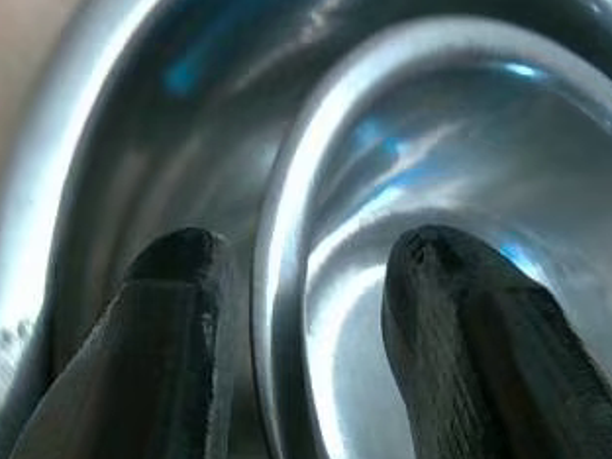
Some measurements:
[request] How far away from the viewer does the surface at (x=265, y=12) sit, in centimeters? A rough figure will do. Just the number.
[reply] 14
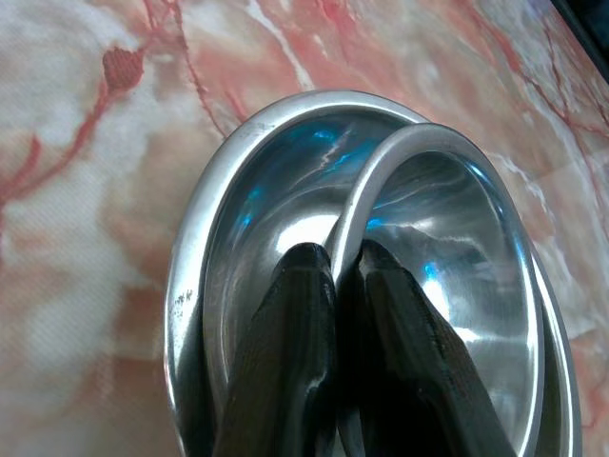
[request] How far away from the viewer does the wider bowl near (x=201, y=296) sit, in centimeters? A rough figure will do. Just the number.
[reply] 10
